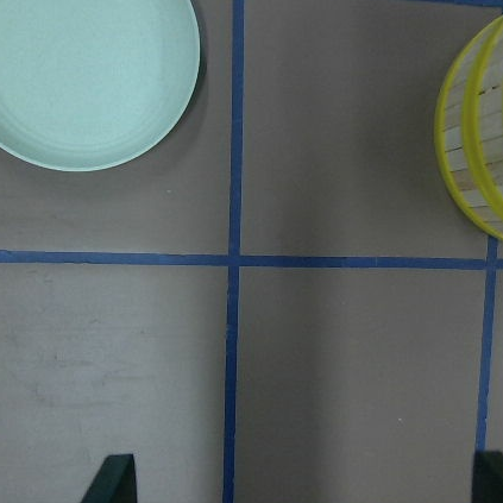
To point right at the pale green plate at (73, 73), I need to shift 7 inches left and 7 inches up.
The camera sees the pale green plate at (73, 73) at a depth of 18 inches.
